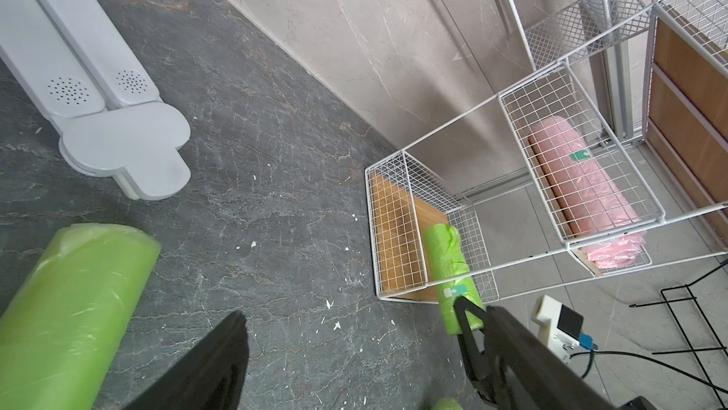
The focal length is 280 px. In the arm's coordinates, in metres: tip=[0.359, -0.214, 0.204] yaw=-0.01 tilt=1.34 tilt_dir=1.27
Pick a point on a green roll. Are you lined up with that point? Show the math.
Green roll: pixel (42, 360)
Where the gripper would land, going straight down: (152, 381)
Error right in the picture: about -0.061 m
Error up in the picture: about -0.001 m
Picture right, in the arm's axes = (cos(yaw), sin(yaw)) = (cos(-0.01), sin(-0.01)) = (1.000, -0.010)
Picture up, in the arm's axes = (-sin(yaw), cos(yaw)) = (0.010, 1.000)
Move = error right * picture right + error up * picture up = -0.061 * (1.000, -0.010) + (-0.001) * (0.010, 1.000) = (-0.061, 0.000) m
Goal = tip + move = (0.359, -0.214) + (-0.061, 0.000) = (0.298, -0.214) m
Distance to move = sqrt((-0.061)^2 + 0.000^2) = 0.061 m
Lined up (within 0.02 m)? 0.061 >= 0.02, so no
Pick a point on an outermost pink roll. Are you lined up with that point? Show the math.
Outermost pink roll: pixel (593, 203)
Where the gripper would land, going straight down: (152, 381)
Error right in the picture: about 0.234 m
Error up in the picture: about 0.134 m
Picture right, in the arm's axes = (cos(yaw), sin(yaw)) = (cos(-0.01), sin(-0.01)) = (1.000, -0.010)
Picture up, in the arm's axes = (-sin(yaw), cos(yaw)) = (0.010, 1.000)
Move = error right * picture right + error up * picture up = 0.234 * (1.000, -0.010) + 0.134 * (0.010, 1.000) = (0.235, 0.132) m
Goal = tip + move = (0.359, -0.214) + (0.235, 0.132) = (0.594, -0.082) m
Distance to move = sqrt(0.235^2 + 0.132^2) = 0.270 m
Lined up (within 0.02 m)? 0.270 >= 0.02, so no
